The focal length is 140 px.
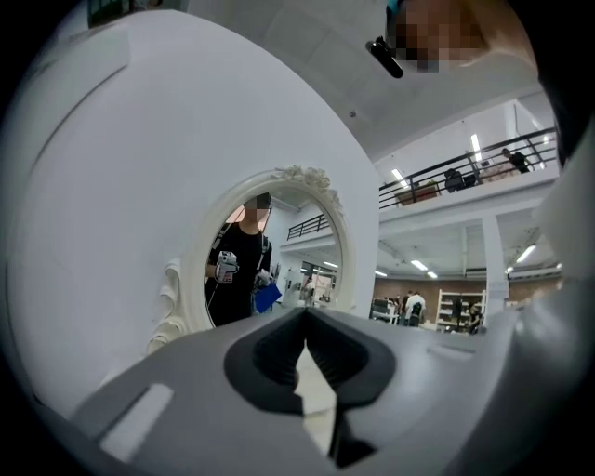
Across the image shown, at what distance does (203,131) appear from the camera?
32.7 centimetres

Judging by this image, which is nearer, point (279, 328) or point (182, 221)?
point (279, 328)

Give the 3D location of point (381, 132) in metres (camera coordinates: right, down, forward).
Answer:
(2.249, -2.997, 3.075)

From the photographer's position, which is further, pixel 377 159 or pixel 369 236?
pixel 377 159

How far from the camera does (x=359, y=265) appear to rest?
1.987ft

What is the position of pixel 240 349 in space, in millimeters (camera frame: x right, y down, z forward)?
(-28, 51, 52)

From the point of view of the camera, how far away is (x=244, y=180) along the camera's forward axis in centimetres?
35.5

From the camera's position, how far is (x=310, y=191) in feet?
1.606

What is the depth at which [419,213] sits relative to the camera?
6.666 feet

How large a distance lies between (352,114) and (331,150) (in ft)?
13.543

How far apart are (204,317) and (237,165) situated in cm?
42.7

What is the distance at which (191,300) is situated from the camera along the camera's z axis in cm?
25.8

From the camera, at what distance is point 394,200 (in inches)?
111.96

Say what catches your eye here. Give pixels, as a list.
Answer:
- mirror (271, 250)

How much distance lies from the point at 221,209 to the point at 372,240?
2.291 feet

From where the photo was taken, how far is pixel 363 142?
3680 mm

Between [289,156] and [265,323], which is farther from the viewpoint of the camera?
[289,156]

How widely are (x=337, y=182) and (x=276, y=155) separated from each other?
303 millimetres
